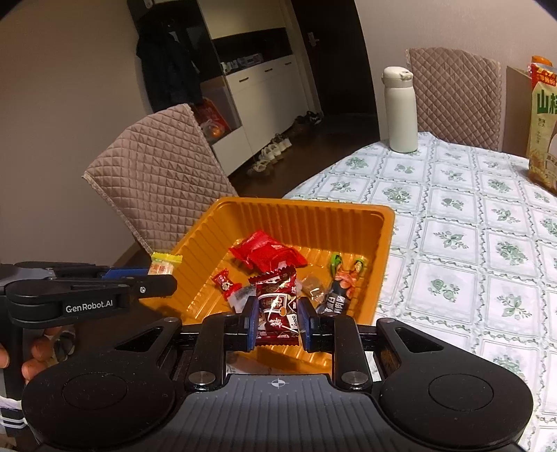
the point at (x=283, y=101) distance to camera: 8 ft.
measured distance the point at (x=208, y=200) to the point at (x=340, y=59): 8 ft.
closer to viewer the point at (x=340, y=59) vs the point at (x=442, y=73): The point at (x=442, y=73).
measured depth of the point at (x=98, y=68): 4 ft.
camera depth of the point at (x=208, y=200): 3 ft.
